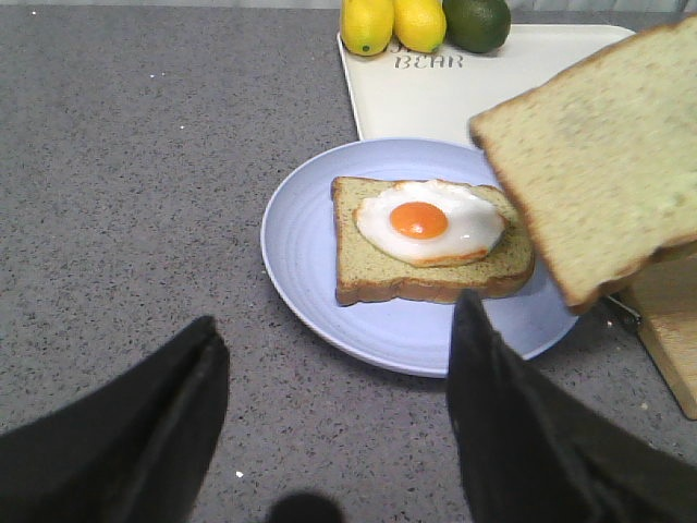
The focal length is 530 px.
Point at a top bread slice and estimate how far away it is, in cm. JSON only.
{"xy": [591, 151], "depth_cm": 26.4}
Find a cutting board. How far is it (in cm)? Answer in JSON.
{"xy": [664, 291], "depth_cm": 36.0}
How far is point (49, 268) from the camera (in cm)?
36.9
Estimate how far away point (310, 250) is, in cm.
38.6
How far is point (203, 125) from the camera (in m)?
0.502
